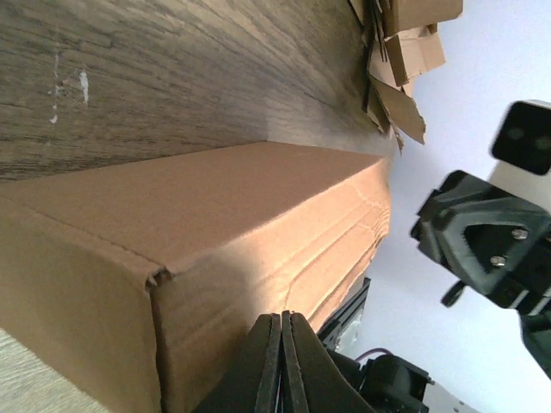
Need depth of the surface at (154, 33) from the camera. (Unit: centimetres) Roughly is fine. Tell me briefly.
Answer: 15 centimetres, roughly.
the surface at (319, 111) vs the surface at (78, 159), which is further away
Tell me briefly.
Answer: Looks like the surface at (319, 111).
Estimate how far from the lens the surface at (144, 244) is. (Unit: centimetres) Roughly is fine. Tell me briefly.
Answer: 8 centimetres, roughly.
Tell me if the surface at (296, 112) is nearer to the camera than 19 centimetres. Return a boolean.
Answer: False
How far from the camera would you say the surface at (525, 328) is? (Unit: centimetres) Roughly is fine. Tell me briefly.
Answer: Estimated at 29 centimetres.
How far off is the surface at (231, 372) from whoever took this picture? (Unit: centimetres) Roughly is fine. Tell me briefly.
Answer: Depth: 6 centimetres.
